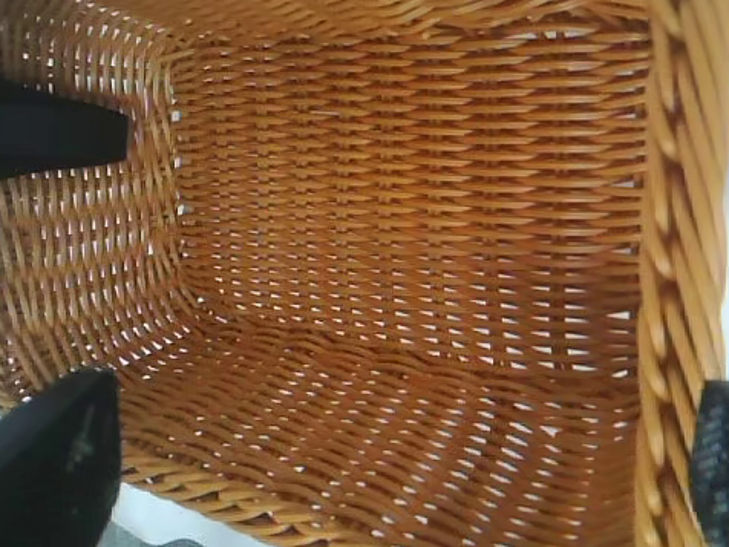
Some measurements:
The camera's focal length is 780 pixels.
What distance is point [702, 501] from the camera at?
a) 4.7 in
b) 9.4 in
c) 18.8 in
a)
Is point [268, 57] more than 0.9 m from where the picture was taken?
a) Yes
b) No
b)
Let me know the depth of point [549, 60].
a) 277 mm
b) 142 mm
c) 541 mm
a)
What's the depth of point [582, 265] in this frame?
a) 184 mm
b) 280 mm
b)
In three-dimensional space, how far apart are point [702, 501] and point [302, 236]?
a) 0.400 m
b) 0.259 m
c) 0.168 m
b)
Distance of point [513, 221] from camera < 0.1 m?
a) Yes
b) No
b)
